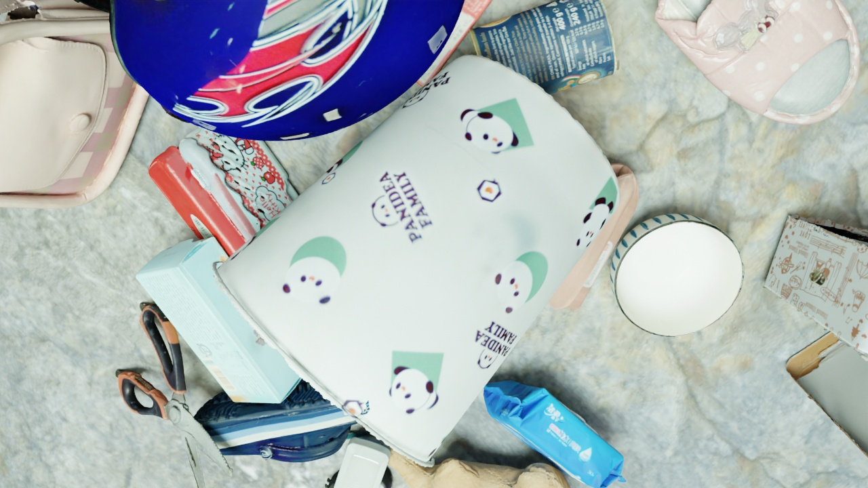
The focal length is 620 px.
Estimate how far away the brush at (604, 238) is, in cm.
58.9
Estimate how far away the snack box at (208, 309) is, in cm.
60.5
